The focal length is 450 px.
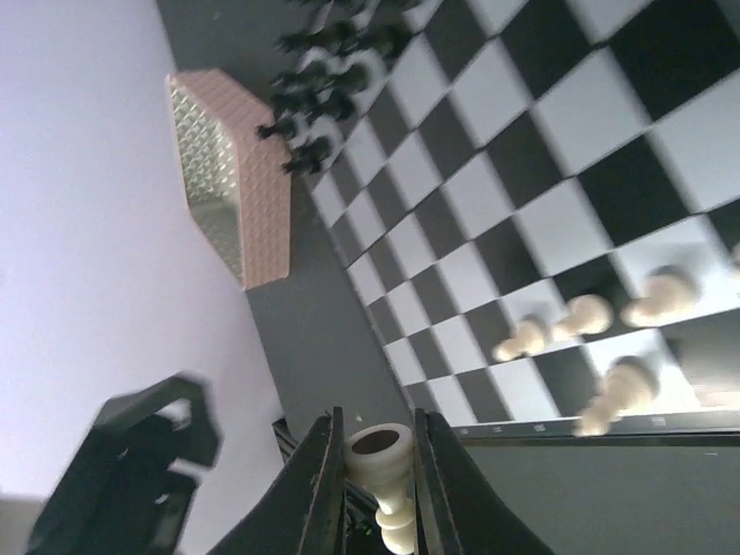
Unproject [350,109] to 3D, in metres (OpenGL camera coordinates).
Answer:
(-0.009, 0.102, -0.271)

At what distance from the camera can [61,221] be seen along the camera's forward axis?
58.0 centimetres

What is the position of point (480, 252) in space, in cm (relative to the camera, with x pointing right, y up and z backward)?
(5.6, 1.3, -22.2)

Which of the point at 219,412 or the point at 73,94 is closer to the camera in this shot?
the point at 73,94

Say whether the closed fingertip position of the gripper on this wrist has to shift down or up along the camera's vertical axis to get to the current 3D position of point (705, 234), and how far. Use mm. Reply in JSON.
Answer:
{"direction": "up", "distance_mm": 47}

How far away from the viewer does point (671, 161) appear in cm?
14.2

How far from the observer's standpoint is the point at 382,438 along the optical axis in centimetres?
9.0

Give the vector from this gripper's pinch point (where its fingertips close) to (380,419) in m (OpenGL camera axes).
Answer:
(0.011, -0.093, -0.312)

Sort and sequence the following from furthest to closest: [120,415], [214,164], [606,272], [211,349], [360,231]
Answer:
[211,349], [214,164], [360,231], [120,415], [606,272]

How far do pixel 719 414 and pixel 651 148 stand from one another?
0.307 feet

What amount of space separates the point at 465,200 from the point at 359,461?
16.0 centimetres

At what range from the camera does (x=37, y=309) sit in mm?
569

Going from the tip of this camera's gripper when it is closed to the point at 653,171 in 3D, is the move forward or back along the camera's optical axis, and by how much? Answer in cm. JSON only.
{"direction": "forward", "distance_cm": 5.1}

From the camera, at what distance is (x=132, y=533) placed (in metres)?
0.221

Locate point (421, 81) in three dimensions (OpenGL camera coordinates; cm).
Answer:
(2.7, 9.5, -21.8)

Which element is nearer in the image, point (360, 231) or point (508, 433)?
point (508, 433)

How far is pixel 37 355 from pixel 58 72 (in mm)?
364

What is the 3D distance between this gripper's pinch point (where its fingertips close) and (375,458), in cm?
1.0

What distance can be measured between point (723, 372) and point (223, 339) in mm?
651

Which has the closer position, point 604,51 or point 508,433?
point 604,51

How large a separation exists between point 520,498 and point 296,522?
27.4 cm

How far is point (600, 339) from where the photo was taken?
0.182m

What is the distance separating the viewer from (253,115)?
15.40 inches

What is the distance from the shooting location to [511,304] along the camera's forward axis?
0.215 m

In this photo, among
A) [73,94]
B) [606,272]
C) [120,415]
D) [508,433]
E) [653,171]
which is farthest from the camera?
[73,94]

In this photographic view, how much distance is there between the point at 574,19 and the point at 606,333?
11.6 cm

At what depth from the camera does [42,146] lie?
1.859 ft
